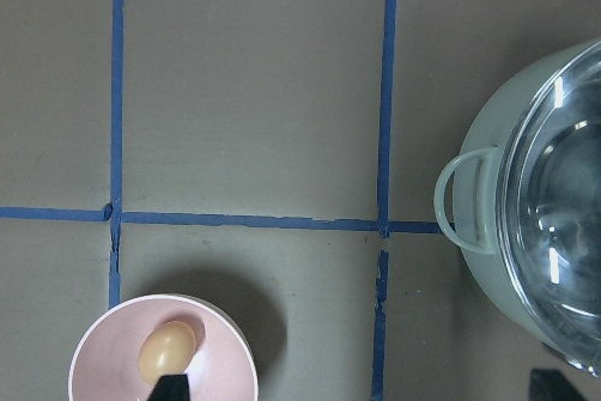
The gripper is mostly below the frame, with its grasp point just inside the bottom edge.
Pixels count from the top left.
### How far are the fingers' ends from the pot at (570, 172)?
about 35.5 cm

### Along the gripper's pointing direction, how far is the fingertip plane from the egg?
about 28.8 cm

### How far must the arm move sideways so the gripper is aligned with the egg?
left: 13.5 cm

